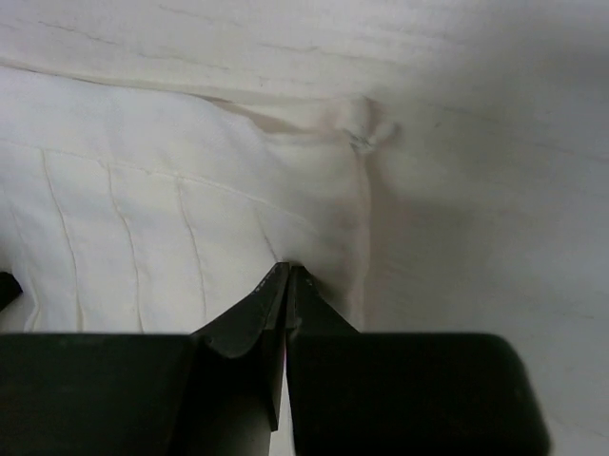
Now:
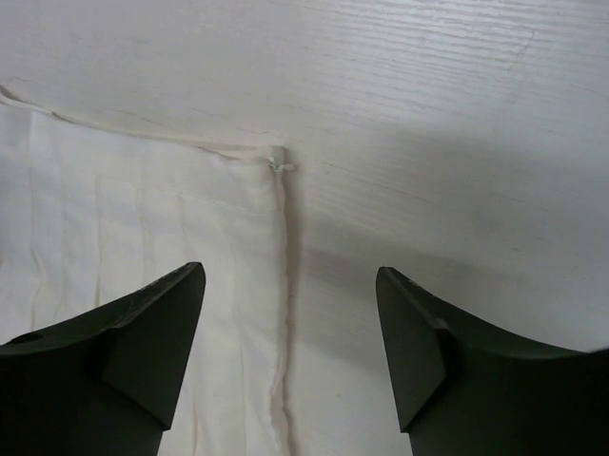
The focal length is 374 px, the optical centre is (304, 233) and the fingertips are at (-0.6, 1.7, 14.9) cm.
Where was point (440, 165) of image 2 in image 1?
out of view
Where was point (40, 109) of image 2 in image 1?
out of view
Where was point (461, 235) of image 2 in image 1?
out of view
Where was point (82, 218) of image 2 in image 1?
[34, 215]
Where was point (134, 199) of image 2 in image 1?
[106, 185]
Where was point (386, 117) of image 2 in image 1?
out of view
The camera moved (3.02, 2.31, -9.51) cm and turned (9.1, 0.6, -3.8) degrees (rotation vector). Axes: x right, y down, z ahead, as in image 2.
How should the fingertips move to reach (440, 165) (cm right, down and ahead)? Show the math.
Match in image 1: out of view, so can't triangulate
Estimated depth ≈ 17.7 cm
Right of the camera = (x - centre x) · depth / focal length = (440 - 304) · 17.7 / 374 = 6.4 cm
Down from the camera = (y - centre y) · depth / focal length = (165 - 233) · 17.7 / 374 = -3.2 cm
Offset = (right, down, depth) - fingertips = (6.4, -3.2, 17.7) - (-0.6, 1.7, 14.9) = (7.0, -4.9, 2.8) cm
Between the fingers? no
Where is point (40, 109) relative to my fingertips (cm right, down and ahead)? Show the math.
Match in image 1: out of view, so can't triangulate
Estimated depth ≈ 27.2 cm
Right of the camera ≈ -19.5 cm
Down from the camera ≈ -9.2 cm
Offset = (right, down, depth) - fingertips = (-19.5, -9.2, 27.2) - (-0.6, 1.7, 14.9) = (-18.9, -10.9, 12.3) cm
Between the fingers? no
